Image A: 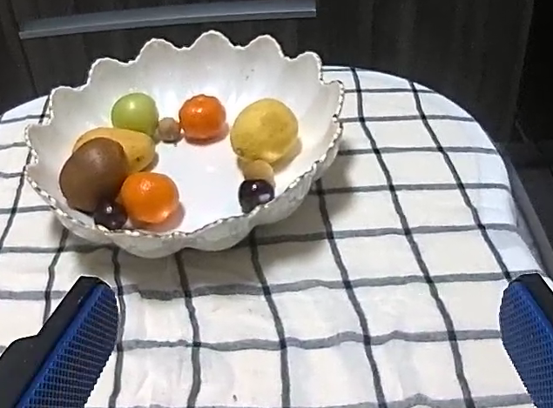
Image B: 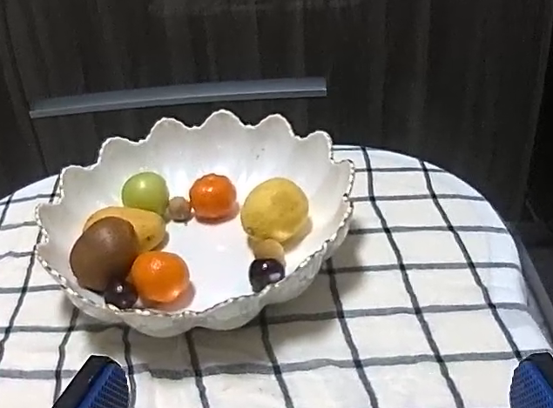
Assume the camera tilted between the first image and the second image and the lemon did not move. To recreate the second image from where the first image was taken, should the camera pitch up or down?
up
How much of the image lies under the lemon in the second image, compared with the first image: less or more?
less
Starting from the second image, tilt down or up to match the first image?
down
